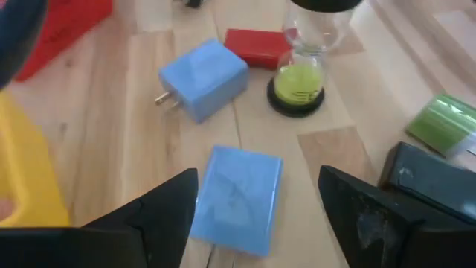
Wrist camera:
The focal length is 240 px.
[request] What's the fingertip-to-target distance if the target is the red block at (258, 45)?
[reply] From the fingertips, the distance to the red block at (258, 45) comes to 13.8 cm.
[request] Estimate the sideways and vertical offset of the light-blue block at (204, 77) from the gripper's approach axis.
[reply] The sideways and vertical offset from the gripper's axis to the light-blue block at (204, 77) is 3.7 cm to the left and 3.5 cm up.
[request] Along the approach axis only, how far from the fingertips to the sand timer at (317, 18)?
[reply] Counting only the direction the gripper points, the sand timer at (317, 18) is ahead of the jaw tips by 3.4 cm.
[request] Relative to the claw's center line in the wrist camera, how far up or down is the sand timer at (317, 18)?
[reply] The vertical component of the sand timer at (317, 18)'s offset from the gripper axis, in the wrist image, is 7.0 cm up.
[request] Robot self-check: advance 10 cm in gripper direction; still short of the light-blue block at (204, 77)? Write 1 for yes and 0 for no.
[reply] 0
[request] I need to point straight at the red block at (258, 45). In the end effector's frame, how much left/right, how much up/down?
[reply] To line the gripper up with the red block at (258, 45) in its own frame, it should move 0.6 cm to the right and 5.8 cm up.
